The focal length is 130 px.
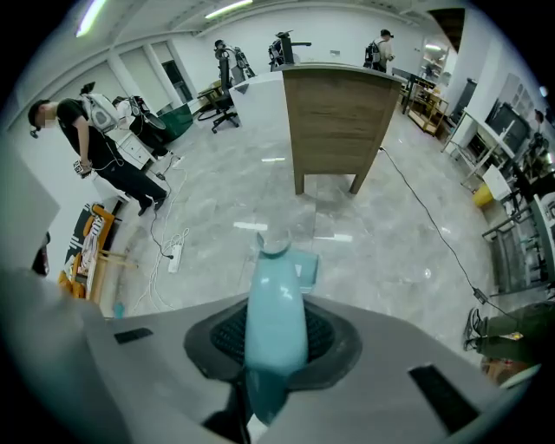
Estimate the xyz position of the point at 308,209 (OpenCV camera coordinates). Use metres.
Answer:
(0.208, -0.120, 0.851)

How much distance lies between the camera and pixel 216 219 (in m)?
0.95

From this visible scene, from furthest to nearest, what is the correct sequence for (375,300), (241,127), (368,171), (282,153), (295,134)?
(241,127)
(282,153)
(368,171)
(375,300)
(295,134)

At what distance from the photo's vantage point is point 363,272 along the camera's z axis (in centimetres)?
63.6

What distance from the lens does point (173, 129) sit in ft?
6.02

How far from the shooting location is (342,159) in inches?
23.79

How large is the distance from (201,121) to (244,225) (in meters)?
2.86

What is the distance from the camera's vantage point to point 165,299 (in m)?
0.75

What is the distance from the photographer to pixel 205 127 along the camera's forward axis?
6.071 ft

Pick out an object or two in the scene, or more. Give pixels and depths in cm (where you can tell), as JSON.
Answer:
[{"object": "wooden desk", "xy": [333, 114], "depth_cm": 40.4}, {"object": "teal handle", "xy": [275, 316]}, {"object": "person", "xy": [103, 139]}]

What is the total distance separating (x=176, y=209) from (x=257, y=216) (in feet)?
2.88

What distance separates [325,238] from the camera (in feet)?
2.48

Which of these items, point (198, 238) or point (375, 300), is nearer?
point (375, 300)

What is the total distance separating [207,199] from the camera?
1.06 metres

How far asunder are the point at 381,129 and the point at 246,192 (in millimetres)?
931

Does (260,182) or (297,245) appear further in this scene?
(260,182)

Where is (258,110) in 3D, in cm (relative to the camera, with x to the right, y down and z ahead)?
(-22.0, -142.9, 128.1)

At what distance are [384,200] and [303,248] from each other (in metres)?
0.69
